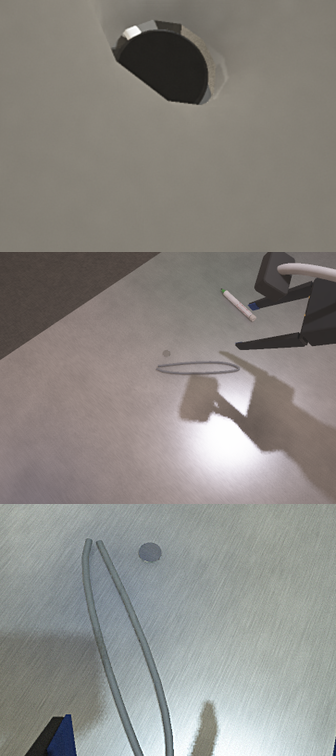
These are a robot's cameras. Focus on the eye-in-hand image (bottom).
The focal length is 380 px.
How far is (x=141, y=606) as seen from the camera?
0.285 meters

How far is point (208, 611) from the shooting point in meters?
0.287

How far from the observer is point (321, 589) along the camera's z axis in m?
0.298

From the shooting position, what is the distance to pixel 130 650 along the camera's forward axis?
274 mm

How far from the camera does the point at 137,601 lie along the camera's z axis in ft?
0.940

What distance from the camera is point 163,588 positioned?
0.291 meters

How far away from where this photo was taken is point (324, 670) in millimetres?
276

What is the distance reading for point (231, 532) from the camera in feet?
1.022

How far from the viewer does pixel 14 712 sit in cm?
25.7
